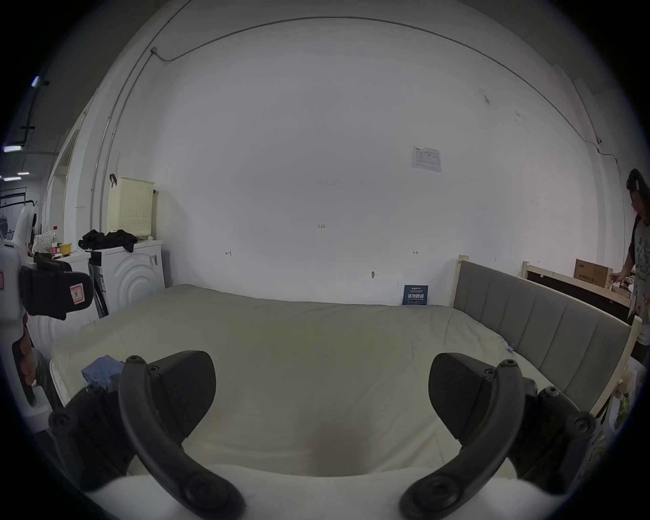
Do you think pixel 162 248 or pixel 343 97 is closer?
pixel 343 97

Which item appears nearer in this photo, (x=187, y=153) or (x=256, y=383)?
(x=256, y=383)

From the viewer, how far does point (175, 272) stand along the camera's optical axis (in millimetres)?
1276

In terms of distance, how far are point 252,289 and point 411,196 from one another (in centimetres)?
120.5

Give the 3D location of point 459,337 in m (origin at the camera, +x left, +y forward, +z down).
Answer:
(-0.598, 0.677, 0.344)

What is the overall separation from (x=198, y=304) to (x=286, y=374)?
73.9cm

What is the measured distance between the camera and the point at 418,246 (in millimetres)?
1134

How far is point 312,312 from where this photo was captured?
100.2 cm

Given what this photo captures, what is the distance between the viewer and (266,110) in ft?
3.407

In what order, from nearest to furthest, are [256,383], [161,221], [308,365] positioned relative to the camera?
[256,383]
[308,365]
[161,221]

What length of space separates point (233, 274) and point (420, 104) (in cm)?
181.2

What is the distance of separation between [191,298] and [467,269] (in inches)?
66.44

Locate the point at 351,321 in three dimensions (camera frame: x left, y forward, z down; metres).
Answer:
(-0.127, 0.905, 0.298)

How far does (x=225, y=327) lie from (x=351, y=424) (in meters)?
0.646

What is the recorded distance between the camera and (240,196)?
1153 millimetres

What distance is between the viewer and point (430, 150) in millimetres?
1025

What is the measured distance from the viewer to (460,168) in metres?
1.024

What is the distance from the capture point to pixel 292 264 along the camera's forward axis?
119.7cm

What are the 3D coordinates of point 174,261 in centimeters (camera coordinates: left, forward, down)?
(123.6, 126.3, 0.8)

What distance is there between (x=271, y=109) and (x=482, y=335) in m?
1.807

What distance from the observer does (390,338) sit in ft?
2.429

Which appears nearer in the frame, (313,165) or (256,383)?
(256,383)

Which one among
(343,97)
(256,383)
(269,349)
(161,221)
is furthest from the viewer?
(161,221)
